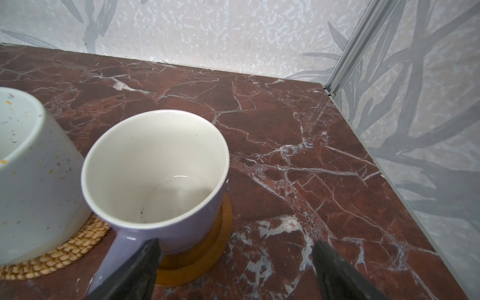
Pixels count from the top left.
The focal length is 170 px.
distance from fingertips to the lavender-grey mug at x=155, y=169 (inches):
3.6
